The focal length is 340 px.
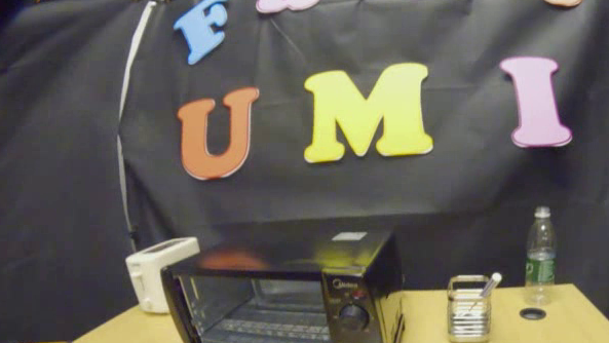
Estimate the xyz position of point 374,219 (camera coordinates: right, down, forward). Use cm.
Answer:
(17.5, 13.6, 80.9)

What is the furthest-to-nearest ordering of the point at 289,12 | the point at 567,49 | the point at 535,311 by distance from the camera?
the point at 289,12 > the point at 567,49 > the point at 535,311

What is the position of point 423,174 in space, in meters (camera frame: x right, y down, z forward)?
(0.291, 0.003, 0.781)

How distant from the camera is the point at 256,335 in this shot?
0.513 m

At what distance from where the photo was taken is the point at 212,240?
946 mm

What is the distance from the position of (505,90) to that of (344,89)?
416mm

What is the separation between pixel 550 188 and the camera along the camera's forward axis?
0.661m

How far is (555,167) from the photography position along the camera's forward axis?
662 mm

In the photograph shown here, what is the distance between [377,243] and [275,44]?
740 mm

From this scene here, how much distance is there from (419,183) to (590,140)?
1.615 feet

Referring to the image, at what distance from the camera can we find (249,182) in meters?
0.918

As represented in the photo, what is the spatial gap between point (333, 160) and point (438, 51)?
1.417 feet

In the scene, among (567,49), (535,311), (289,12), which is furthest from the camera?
(289,12)

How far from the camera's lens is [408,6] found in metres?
0.824

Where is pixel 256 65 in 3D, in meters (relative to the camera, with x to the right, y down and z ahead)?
(-0.167, -0.362, 0.950)

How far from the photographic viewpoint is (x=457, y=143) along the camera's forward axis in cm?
75.7

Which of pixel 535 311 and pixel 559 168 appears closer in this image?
pixel 535 311

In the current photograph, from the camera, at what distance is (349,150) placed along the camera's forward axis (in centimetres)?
84.4

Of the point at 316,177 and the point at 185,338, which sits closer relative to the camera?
the point at 185,338

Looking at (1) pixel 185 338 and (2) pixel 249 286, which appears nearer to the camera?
(1) pixel 185 338

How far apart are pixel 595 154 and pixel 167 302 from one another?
1044 millimetres

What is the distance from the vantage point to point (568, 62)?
64.8 cm

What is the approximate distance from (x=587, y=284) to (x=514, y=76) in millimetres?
688
